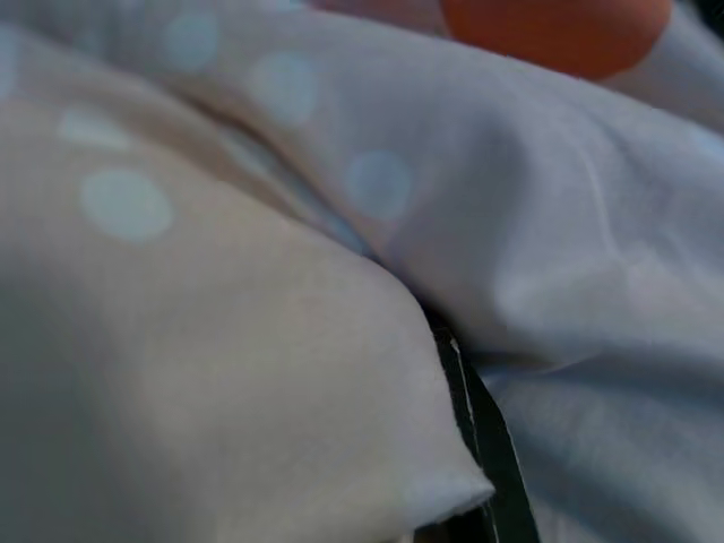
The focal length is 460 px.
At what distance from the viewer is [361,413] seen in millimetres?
59

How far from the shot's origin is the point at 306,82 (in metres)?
0.074

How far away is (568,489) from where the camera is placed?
2.95 inches

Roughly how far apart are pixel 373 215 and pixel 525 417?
0.043 m

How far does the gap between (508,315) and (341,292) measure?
0.085 ft

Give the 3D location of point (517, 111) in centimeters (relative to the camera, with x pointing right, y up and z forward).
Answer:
(2.4, 2.5, 7.2)

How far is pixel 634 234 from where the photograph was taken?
7.7 centimetres

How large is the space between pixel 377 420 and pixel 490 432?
0.058ft

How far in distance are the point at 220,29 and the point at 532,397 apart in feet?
0.267

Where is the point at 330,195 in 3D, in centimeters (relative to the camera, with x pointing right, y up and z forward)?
(-0.6, 1.2, 7.6)

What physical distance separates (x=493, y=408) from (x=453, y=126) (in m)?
0.043

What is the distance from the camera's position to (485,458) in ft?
0.205

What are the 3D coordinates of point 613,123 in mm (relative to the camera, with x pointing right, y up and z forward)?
(42, 25, 78)

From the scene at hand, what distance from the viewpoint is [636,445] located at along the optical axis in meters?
0.075

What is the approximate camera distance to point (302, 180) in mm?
76

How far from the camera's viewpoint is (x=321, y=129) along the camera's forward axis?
0.074 meters

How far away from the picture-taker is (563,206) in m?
0.071
